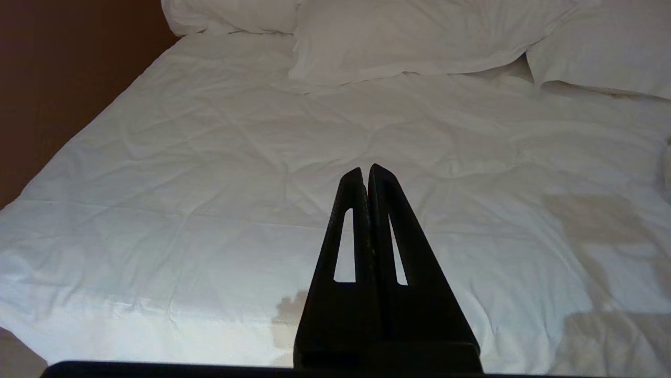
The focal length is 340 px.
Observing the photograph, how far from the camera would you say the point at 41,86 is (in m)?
1.43

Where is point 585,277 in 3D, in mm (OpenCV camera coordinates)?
(350, 117, 477)

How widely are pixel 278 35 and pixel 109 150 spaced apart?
2.104ft

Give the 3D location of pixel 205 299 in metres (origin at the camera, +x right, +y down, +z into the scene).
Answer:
(-0.186, 0.149, 0.484)

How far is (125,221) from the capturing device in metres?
0.57

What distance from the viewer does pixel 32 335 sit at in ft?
1.83

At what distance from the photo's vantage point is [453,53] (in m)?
0.87

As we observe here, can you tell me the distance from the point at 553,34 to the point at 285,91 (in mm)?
660

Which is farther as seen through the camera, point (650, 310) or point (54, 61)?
point (54, 61)

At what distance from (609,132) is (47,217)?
1.08m

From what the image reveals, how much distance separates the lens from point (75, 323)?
0.52 meters

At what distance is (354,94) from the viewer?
2.771 feet

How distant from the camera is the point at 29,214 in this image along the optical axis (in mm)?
591

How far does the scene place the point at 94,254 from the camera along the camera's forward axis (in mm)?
534

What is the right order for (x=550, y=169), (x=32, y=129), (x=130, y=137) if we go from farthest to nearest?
(x=32, y=129) > (x=130, y=137) > (x=550, y=169)

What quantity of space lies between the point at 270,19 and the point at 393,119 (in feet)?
1.94

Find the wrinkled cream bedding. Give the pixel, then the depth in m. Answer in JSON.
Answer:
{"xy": [209, 173], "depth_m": 0.645}

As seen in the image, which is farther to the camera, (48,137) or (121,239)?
(48,137)
